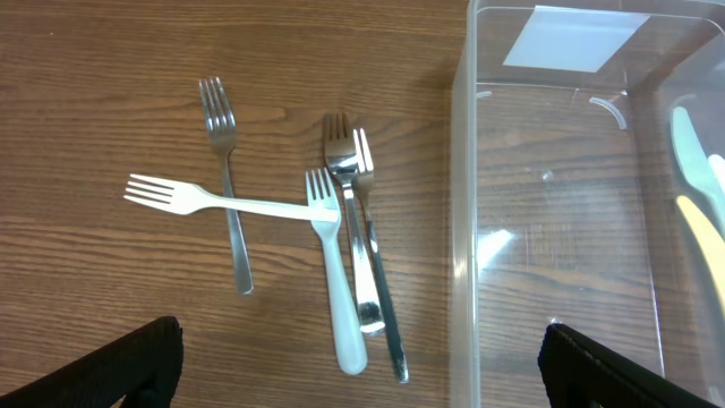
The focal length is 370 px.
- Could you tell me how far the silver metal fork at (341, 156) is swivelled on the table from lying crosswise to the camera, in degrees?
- 78 degrees
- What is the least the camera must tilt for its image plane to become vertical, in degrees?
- 76 degrees
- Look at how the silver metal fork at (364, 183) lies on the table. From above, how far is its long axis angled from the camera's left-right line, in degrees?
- 81 degrees
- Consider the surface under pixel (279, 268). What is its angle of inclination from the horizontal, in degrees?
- 0 degrees
